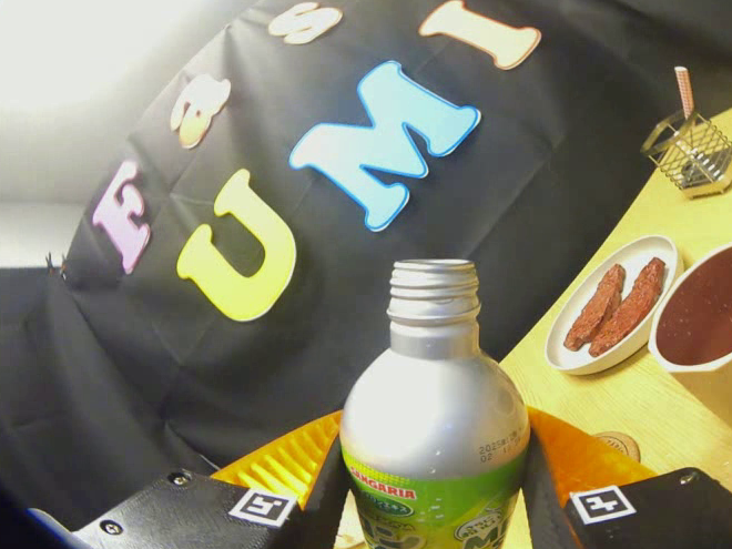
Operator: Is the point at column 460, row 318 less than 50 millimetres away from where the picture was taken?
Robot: No
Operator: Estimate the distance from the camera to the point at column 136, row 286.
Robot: Roughly 878 millimetres
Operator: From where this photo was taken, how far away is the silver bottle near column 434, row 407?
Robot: Roughly 94 millimetres
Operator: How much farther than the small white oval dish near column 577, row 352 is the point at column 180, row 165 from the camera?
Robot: Roughly 492 millimetres
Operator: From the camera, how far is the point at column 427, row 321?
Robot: Roughly 101 millimetres
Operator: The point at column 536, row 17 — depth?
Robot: Roughly 552 millimetres
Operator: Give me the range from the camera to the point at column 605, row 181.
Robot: Roughly 541 millimetres
